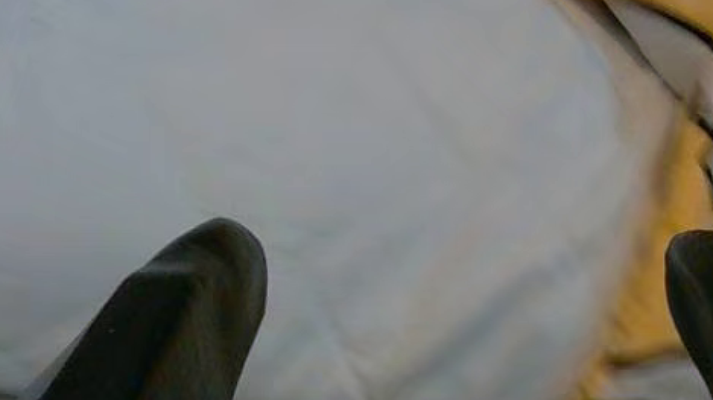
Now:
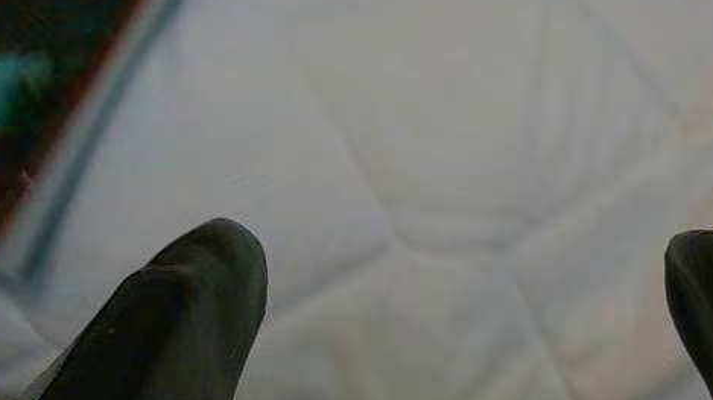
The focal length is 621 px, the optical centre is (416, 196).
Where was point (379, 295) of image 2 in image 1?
hidden
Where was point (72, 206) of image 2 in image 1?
out of view
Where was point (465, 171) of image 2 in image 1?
[276, 193]
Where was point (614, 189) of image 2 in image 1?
[400, 210]
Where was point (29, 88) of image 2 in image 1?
out of view
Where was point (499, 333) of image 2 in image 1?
[296, 324]
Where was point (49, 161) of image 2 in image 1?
out of view
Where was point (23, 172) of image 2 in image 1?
out of view
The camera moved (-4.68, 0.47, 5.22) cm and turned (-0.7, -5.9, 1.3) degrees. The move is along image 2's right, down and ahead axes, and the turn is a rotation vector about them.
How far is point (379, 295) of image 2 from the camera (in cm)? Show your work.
Match in image 1: hidden, so can't triangulate
Depth ≈ 19.5 cm
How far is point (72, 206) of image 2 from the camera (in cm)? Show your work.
Match in image 1: out of view, so can't triangulate
Depth ≈ 18.6 cm
